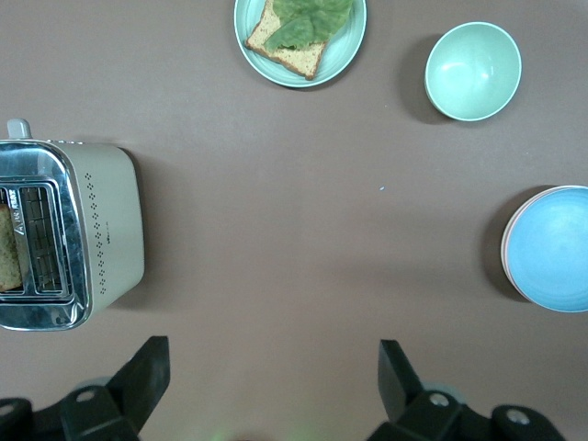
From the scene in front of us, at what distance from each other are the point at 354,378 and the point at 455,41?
0.588 meters

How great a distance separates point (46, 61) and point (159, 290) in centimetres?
42.7

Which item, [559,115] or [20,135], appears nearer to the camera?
[20,135]

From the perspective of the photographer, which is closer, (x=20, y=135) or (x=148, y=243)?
(x=20, y=135)

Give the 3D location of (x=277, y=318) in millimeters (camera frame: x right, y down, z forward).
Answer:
(-36, 169, 643)

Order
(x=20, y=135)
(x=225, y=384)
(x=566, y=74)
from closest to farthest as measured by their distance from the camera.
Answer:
(x=20, y=135), (x=566, y=74), (x=225, y=384)

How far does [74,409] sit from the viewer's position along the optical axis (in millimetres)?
99

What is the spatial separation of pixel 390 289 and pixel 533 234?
250 mm

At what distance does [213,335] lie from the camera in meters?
0.654

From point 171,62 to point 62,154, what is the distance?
237mm

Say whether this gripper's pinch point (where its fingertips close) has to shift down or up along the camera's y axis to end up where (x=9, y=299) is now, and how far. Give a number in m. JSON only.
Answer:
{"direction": "down", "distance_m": 0.039}

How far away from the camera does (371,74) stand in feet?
1.854

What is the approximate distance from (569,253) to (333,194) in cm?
40.1

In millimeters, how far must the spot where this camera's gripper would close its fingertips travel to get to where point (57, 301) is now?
451

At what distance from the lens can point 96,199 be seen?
18.98 inches

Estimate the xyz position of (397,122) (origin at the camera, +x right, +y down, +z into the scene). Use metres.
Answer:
(0.163, -0.165, 0.576)

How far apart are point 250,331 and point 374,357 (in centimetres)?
23.1

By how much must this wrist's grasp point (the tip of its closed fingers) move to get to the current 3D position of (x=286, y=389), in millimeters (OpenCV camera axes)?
(-10, 247, 502)

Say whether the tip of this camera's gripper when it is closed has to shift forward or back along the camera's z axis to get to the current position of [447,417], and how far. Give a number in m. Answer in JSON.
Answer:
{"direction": "back", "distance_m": 0.066}

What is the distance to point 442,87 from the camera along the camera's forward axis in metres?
0.553

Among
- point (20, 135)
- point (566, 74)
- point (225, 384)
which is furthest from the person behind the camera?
point (225, 384)

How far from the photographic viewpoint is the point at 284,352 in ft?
2.145

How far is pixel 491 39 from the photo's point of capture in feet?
1.708

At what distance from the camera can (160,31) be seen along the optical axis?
1.858 feet

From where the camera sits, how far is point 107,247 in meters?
0.506

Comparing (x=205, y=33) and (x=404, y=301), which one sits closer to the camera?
(x=205, y=33)

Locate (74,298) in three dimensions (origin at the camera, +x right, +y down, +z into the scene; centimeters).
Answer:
(-30.1, 10.0, 47.8)
